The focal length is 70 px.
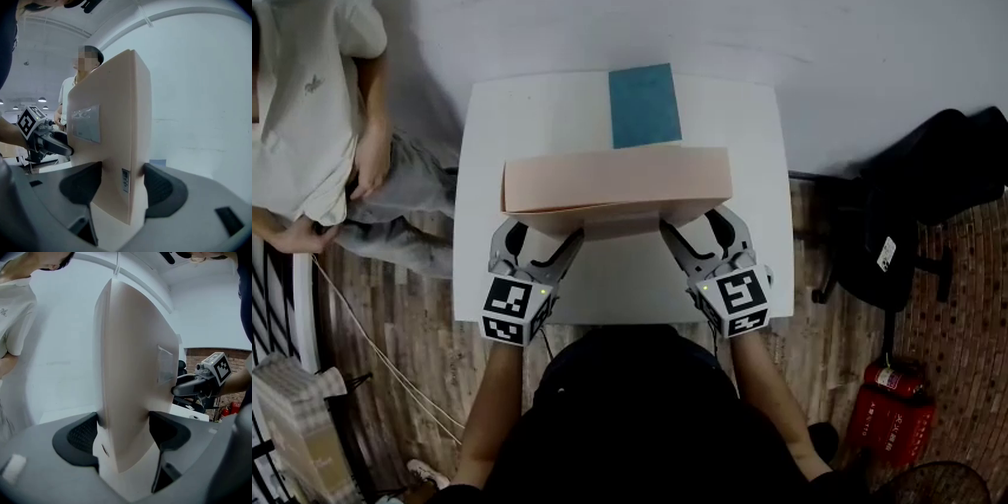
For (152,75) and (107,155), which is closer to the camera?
(107,155)

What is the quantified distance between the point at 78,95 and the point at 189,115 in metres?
0.488

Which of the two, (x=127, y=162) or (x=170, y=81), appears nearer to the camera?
(x=127, y=162)

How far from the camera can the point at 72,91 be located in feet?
0.395

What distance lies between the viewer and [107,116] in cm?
8.1

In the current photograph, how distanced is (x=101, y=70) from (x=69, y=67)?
4031mm

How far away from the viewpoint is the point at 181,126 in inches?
14.34

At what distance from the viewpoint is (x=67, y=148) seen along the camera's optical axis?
0.462ft

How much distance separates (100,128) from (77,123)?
61mm

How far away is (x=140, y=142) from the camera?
7.4 centimetres

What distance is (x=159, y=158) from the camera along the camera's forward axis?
44.1cm

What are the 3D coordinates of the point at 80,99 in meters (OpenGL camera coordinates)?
(-0.076, 0.045, -0.109)

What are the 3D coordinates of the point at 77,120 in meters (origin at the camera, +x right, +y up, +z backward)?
(-0.087, 0.010, -0.117)

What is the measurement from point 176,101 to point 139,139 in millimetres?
442

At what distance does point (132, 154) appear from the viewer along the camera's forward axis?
0.226 feet

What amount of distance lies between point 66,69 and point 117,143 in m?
4.549

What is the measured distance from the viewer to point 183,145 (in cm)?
35.8

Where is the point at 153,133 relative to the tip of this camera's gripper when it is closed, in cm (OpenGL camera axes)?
(18.9, 0.0, -36.2)

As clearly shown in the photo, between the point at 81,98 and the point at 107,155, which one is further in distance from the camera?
the point at 81,98

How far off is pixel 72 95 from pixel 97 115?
8.6 centimetres

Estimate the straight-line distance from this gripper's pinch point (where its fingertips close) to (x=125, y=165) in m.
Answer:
0.036

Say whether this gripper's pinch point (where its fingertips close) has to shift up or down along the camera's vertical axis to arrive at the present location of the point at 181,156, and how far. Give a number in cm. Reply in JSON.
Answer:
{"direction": "down", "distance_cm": 12.3}

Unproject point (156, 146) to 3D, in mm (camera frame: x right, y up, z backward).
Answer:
(197, -136, -457)

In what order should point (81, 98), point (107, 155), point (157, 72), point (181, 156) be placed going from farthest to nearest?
point (157, 72) > point (181, 156) > point (81, 98) > point (107, 155)

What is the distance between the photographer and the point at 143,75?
2.92 inches

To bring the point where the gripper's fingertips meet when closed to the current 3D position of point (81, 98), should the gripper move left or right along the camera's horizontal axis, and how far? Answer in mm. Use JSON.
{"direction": "left", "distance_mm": 61}

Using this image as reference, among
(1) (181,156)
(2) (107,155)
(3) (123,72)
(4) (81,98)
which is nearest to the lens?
(3) (123,72)
